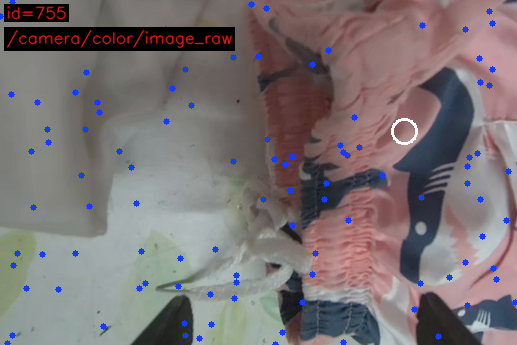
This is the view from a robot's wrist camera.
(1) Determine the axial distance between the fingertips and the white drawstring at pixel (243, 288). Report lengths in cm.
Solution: 4.8 cm
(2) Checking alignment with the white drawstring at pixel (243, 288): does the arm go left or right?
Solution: left
